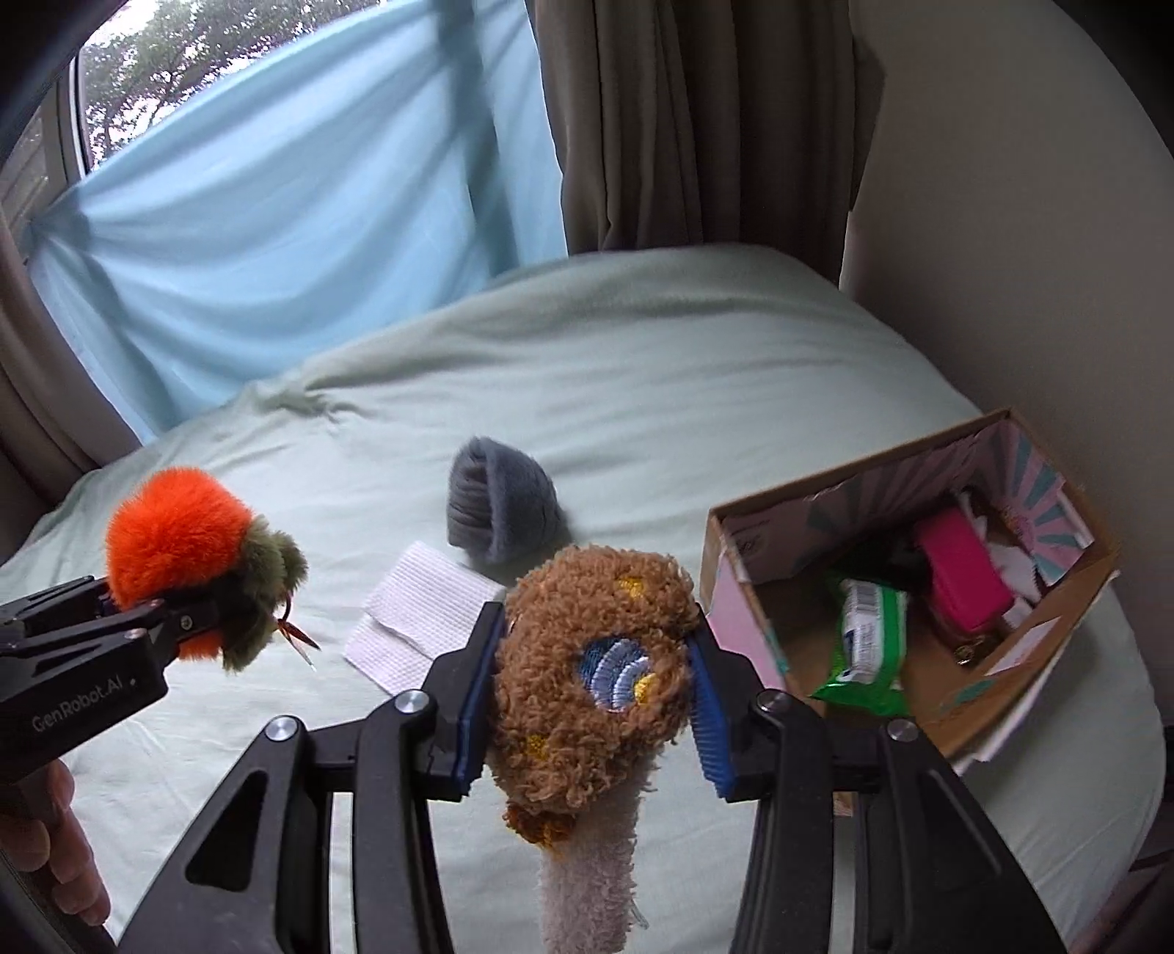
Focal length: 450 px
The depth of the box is 25.9 centimetres.
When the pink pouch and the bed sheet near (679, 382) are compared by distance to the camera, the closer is the pink pouch.
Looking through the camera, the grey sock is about 31.2 centimetres away.
